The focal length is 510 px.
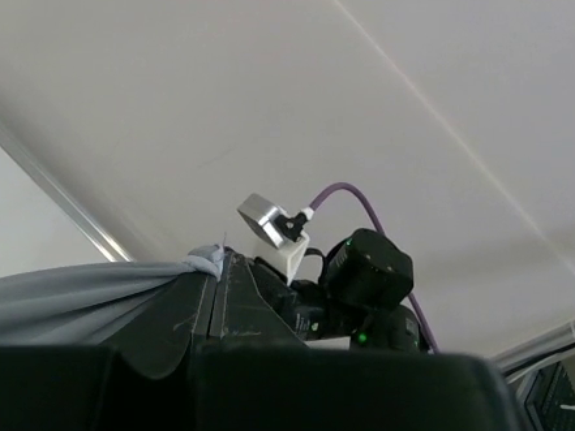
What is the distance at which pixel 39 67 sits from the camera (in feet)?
2.81

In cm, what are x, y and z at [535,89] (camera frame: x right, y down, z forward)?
(31.2, -16.1, 67.2)

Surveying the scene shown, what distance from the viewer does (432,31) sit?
2.212 feet

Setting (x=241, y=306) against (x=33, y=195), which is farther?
(x=33, y=195)

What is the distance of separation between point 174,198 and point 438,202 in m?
0.44

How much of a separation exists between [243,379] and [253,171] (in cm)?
80.0

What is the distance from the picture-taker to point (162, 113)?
0.83 meters

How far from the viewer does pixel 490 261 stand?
2.572 feet

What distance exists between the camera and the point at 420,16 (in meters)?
0.67

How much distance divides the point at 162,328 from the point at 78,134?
0.89 metres

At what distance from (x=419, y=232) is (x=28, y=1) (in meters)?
0.74

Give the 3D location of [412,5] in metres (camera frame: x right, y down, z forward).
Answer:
(0.160, -0.270, 0.668)

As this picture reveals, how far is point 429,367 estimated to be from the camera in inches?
1.36

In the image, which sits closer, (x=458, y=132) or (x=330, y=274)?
(x=330, y=274)

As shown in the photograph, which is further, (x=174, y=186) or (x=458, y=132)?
(x=174, y=186)

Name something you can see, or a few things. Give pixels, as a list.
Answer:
- grey cloth (17, 302)

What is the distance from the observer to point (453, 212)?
0.77m

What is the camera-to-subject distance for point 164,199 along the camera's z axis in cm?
89.5
